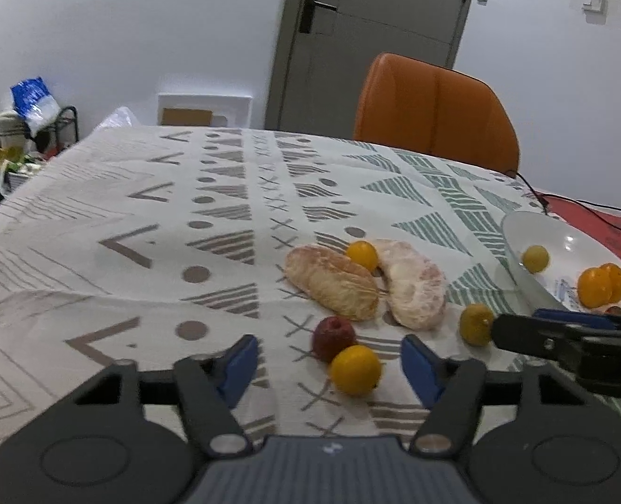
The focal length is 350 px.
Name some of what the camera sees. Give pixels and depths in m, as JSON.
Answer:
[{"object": "patterned table", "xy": [100, 208], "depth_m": 0.260}, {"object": "small orange fruit", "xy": [355, 370], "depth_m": 0.159}, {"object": "small red fruit", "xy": [334, 337], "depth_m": 0.176}]

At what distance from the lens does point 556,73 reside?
0.876 metres

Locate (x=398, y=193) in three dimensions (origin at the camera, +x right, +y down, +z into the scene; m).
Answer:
(0.096, -0.064, 0.371)

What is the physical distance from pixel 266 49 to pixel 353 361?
63.32 inches

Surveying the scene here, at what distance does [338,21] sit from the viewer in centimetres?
136.5

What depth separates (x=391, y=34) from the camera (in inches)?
55.87

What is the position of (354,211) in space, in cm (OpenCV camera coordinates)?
(4.0, -3.7, 31.5)

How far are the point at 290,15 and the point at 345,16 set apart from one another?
10.02 inches

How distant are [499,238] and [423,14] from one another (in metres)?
1.581

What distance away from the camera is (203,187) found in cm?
31.2

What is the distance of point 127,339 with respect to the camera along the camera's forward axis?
0.549ft

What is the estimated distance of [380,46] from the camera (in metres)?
1.452

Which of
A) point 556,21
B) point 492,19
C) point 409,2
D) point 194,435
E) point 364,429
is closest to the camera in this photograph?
point 194,435

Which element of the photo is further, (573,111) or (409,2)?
(409,2)

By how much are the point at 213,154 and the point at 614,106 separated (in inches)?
42.48

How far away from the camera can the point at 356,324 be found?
0.209 m

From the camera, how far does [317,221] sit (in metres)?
0.287

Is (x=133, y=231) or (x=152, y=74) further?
(x=152, y=74)
